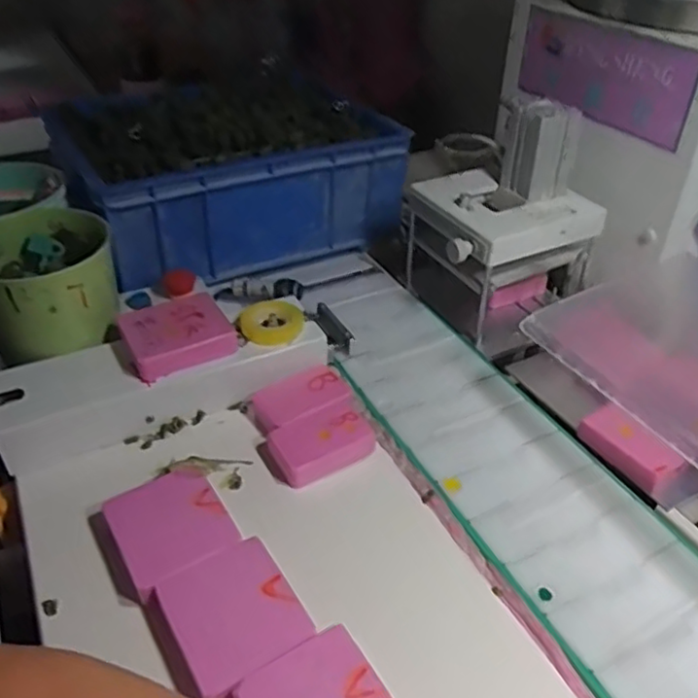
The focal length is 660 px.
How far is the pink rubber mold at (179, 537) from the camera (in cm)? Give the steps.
Endpoints: (119, 555), (217, 495)
True size: about 7.5 cm
Apparent size = sqrt((217 - 119)^2 + (555 - 495)^2) = 115 px
Distance from the camera = focal length * true size / apparent size = 660 * 7.5 / 115 = 43.0 cm
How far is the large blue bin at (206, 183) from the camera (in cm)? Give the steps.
Endpoints: (67, 197), (408, 157)
True size: about 38.7 cm
Apparent size = sqrt((408 - 67)^2 + (197 - 157)^2) = 343 px
Distance from the camera = focal length * true size / apparent size = 660 * 38.7 / 343 = 74.5 cm
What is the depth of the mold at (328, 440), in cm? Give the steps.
Endpoints: (275, 464), (367, 422)
True size: about 7.6 cm
Apparent size = sqrt((367 - 275)^2 + (464 - 422)^2) = 101 px
Distance from the camera = focal length * true size / apparent size = 660 * 7.6 / 101 = 49.7 cm
